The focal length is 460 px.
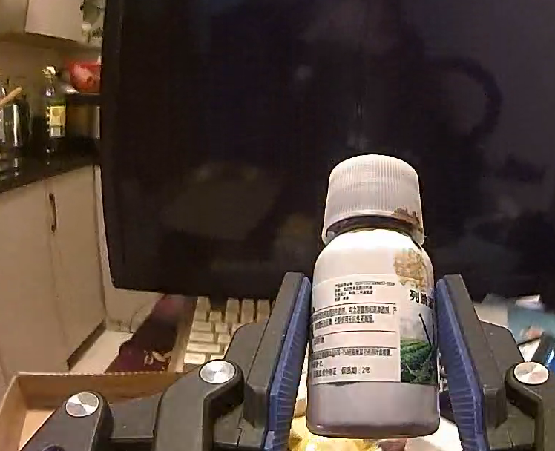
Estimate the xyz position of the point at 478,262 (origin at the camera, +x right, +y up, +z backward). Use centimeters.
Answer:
(25.7, -5.1, -54.8)

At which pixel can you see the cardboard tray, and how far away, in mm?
[28, 400], 374 mm

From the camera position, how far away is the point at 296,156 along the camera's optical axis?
0.504 meters

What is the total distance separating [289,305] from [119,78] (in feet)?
1.478

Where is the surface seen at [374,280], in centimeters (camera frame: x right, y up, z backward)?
(2.3, -1.3, -10.8)

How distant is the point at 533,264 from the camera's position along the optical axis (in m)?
0.550

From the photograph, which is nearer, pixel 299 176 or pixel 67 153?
pixel 299 176

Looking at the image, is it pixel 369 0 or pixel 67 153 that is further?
pixel 67 153

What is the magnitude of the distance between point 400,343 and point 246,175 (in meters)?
0.427

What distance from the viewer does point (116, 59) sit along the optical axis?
46.8 centimetres

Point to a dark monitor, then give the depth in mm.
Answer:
(377, 96), 477 mm

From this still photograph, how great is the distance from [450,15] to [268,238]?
331mm

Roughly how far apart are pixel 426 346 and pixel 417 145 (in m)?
0.431

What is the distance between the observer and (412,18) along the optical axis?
444 mm

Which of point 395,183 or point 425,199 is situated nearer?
point 395,183

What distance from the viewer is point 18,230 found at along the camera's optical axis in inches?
50.05

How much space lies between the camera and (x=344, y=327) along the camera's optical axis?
104 millimetres

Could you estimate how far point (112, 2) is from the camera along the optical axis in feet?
1.459

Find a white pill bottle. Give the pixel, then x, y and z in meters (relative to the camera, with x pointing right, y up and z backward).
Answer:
(373,326), at (0.021, -0.023, -0.102)

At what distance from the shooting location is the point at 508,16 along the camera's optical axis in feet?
1.430
